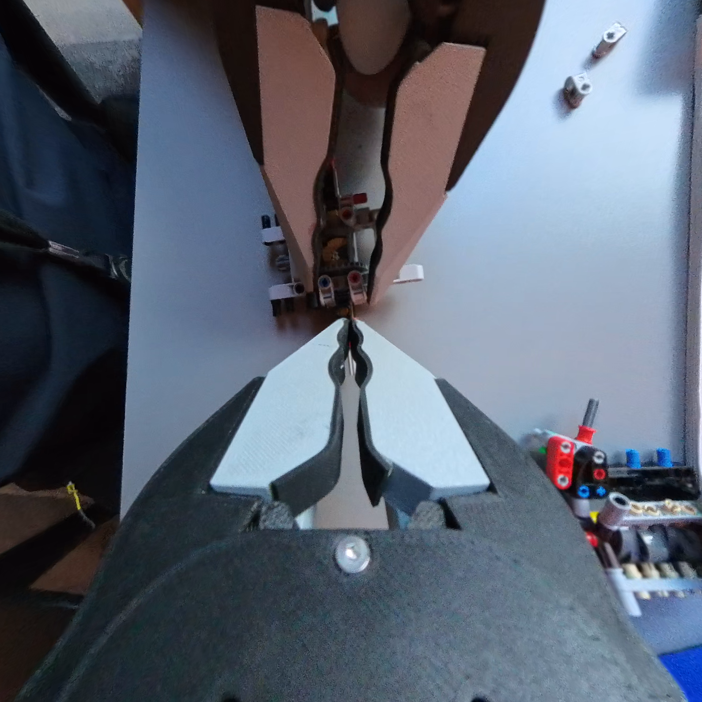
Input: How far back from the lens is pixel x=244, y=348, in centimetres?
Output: About 18.2 cm from the camera.
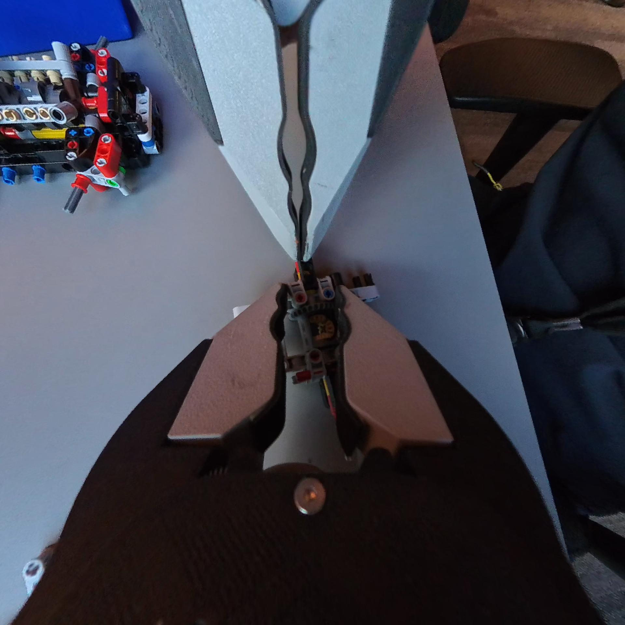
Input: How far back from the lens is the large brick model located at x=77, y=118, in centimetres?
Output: About 15.4 cm from the camera.
